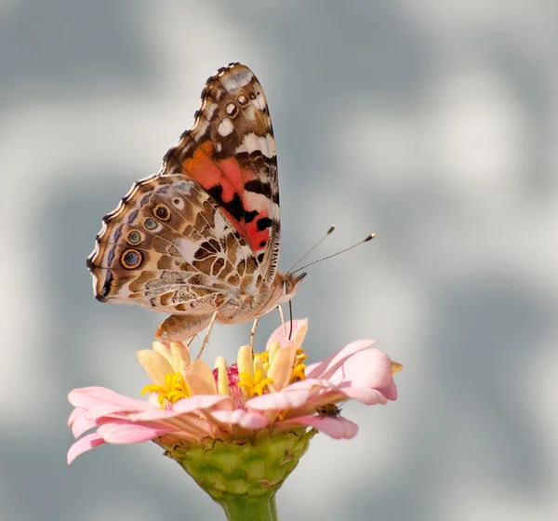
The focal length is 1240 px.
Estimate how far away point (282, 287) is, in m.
0.18
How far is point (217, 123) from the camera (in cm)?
17.4
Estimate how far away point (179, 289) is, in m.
0.17
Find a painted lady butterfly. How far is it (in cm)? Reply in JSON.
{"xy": [203, 220], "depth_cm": 17.5}
